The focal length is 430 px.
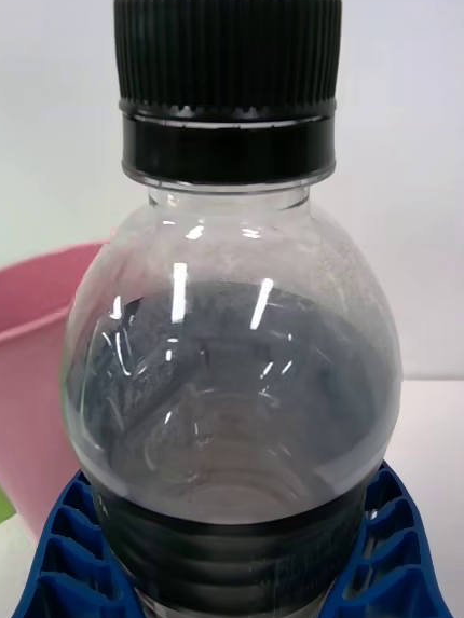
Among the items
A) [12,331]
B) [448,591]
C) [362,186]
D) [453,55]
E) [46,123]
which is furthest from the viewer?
[46,123]

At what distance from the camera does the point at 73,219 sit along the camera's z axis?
0.483m

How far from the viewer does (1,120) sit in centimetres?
44.8

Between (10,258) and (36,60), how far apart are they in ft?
0.781

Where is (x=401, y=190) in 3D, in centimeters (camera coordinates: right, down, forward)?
(14.9, -10.4, 37.3)

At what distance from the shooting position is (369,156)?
0.368 metres

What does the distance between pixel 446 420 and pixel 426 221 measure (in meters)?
0.185

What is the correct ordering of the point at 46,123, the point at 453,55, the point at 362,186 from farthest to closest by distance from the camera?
1. the point at 46,123
2. the point at 362,186
3. the point at 453,55

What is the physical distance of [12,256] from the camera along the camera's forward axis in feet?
1.757

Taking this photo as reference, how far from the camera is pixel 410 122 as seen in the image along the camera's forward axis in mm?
348

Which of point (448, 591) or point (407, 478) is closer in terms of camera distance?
point (448, 591)

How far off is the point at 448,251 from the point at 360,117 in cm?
14.3

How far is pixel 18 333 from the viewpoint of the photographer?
21.4 centimetres

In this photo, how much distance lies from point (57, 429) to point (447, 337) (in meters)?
0.365

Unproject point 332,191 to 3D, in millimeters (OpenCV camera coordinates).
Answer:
(92, -108, 390)

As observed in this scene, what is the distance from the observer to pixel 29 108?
43.3 cm

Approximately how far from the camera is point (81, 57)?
39.5 cm

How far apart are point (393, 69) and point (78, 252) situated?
29.2 centimetres

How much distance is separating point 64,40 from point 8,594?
1.593 ft

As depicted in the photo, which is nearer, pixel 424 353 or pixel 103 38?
pixel 103 38

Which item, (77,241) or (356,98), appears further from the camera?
(77,241)

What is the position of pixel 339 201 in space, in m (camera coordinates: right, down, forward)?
(0.099, -0.099, 0.393)

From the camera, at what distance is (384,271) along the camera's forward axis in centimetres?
41.2
